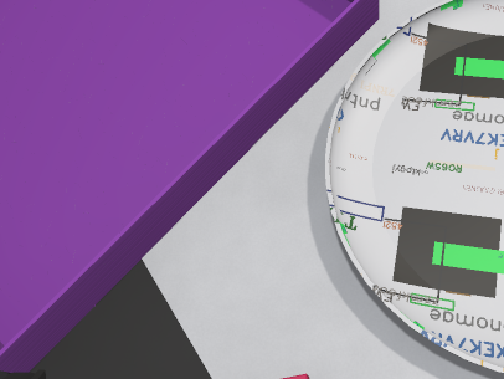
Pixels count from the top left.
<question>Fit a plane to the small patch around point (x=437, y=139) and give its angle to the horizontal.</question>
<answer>0°</answer>
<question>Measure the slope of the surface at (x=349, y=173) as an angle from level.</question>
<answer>20°</answer>
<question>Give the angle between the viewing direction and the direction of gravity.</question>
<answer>27°</answer>
